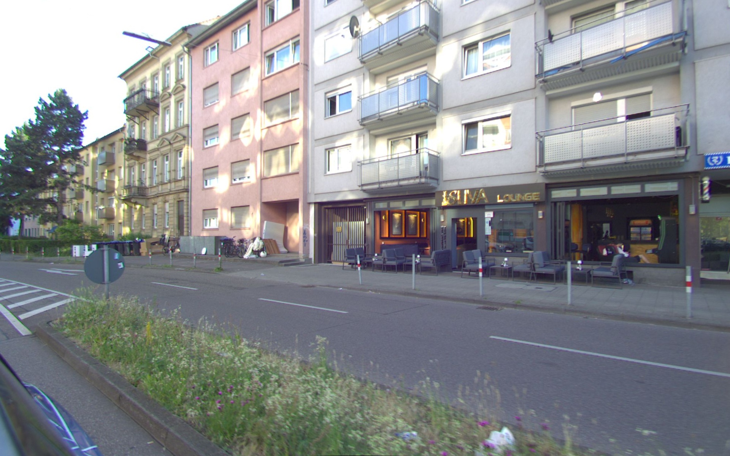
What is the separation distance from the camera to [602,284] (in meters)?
10.8

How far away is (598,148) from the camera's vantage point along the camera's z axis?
1080cm

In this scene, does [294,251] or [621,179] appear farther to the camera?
[294,251]

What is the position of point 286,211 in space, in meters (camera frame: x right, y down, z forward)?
(-4.51, -0.92, 23.62)

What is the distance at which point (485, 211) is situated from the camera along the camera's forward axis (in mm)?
14008

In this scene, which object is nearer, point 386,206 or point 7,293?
point 7,293

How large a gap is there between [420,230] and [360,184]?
5.46 metres

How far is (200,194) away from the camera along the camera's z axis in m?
27.6

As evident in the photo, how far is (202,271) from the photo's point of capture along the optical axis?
17423mm

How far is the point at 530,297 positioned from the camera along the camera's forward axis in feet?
30.0

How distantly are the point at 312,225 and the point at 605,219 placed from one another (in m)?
13.8

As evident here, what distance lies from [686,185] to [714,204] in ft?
10.9

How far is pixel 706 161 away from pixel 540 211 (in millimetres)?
4257

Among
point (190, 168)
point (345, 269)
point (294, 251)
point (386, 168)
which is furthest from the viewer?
point (190, 168)

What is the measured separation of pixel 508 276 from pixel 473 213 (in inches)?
102

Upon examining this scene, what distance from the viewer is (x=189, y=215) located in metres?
28.6

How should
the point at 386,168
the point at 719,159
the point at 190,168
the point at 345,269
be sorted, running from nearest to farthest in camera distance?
the point at 719,159 → the point at 386,168 → the point at 345,269 → the point at 190,168

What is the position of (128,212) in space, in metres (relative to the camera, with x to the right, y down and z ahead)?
(-22.28, -1.35, 36.67)

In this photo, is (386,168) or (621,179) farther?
(386,168)

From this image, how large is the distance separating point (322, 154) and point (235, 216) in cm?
889

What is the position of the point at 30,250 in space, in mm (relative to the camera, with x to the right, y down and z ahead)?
(-27804, 1951, 32059)

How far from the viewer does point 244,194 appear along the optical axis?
24.0 metres

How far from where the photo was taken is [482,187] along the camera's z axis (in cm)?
1387
